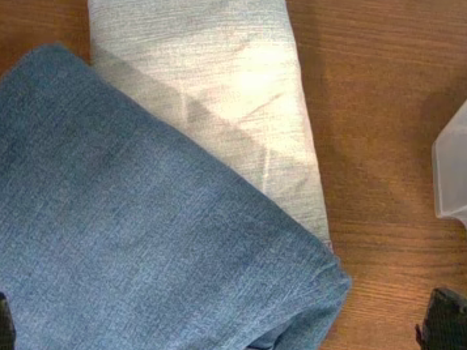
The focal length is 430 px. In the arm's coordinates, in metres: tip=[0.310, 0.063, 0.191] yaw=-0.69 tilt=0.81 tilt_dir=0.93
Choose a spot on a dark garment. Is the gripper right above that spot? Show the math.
Dark garment: pixel (83, 214)
Spot straight below the gripper: (231, 318)
Gap right in the picture ≈ -0.082 m
Gap up in the picture ≈ 0.053 m
Picture right, in the arm's axes = (cos(yaw), sin(yaw)) = (cos(-0.69), sin(-0.69)) = (0.771, -0.637)
Picture up, in the arm's axes = (-sin(yaw), cos(yaw)) = (0.637, 0.771)
Move = gap right · picture right + gap up · picture up = -0.082 · (0.771, -0.637) + 0.053 · (0.637, 0.771) = (-0.029, 0.093) m
Target = tip + move = (0.310, 0.063) + (-0.029, 0.093) = (0.281, 0.156) m
Distance to move = √((-0.029)² + 0.093²) = 0.097 m
Lined up (within 0.02 m)? 0.097 ≥ 0.02, so no
